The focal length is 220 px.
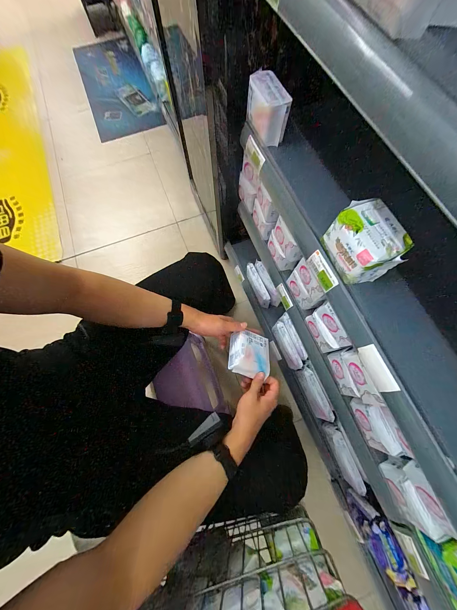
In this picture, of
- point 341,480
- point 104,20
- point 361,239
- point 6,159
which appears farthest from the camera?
point 104,20

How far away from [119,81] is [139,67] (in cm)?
17.0

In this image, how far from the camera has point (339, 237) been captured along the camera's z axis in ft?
1.206

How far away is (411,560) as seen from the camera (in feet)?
1.598

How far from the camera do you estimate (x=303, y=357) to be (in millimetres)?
757

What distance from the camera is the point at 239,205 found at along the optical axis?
0.771m

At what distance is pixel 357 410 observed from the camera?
0.526 m

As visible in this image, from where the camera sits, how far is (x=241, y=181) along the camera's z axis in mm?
695

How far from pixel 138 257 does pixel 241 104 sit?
2.686 ft

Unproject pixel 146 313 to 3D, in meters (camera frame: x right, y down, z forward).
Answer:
(-0.172, 0.018, 0.451)

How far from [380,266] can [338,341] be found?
225 millimetres

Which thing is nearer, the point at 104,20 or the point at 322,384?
the point at 322,384

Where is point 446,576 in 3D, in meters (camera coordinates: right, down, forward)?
(0.429, 0.534, 0.426)

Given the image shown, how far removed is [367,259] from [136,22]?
1.800 metres

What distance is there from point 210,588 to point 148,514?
0.149 m

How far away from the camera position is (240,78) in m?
0.542

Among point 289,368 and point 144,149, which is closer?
point 289,368

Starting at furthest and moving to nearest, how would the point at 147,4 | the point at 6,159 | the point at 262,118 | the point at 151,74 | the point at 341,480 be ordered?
the point at 6,159 → the point at 151,74 → the point at 147,4 → the point at 341,480 → the point at 262,118

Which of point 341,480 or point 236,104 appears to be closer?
point 236,104

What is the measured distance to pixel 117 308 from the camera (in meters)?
0.426

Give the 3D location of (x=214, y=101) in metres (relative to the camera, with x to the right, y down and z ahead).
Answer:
(-0.041, -0.603, 0.642)

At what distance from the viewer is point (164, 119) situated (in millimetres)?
1314

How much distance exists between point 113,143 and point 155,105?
1.203 ft
